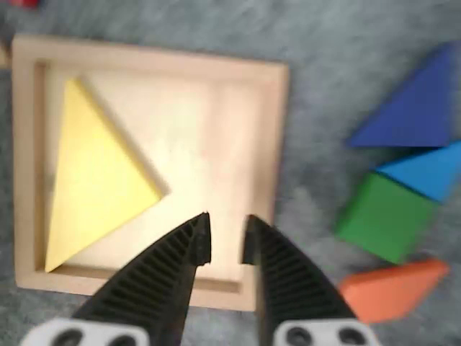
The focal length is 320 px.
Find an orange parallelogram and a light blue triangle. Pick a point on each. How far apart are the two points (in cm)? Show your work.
Orange parallelogram: pixel (389, 289), depth ≈ 16.3 cm
Light blue triangle: pixel (425, 174), depth ≈ 15.5 cm
Difference across the image ≈ 5.9 cm
Depth difference = 16.3 − 15.5 = 0.8 cm
Total distance = √(difference across the image² + depth difference²) = √(5.9² + 0.8²) = 6.0 cm
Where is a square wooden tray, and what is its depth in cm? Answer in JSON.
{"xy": [145, 59], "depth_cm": 15.0}
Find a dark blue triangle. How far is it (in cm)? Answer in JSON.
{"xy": [414, 108], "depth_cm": 15.1}
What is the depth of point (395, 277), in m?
0.163
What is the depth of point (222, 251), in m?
0.168
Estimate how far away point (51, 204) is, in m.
0.160
